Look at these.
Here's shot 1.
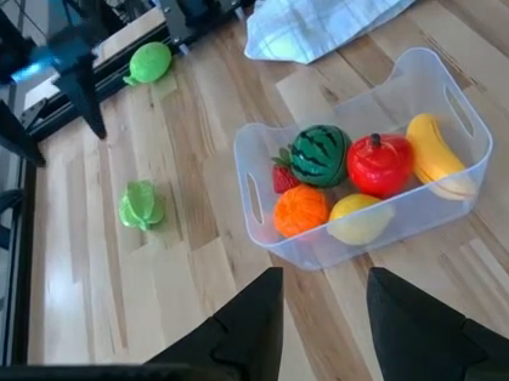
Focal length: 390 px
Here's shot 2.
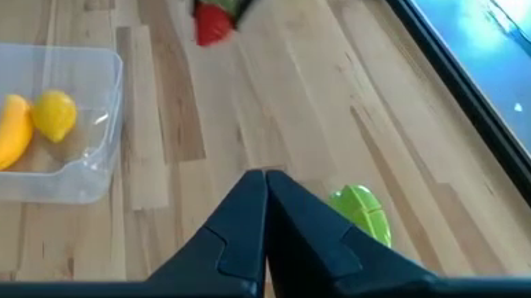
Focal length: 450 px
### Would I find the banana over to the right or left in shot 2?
left

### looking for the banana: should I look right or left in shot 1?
right

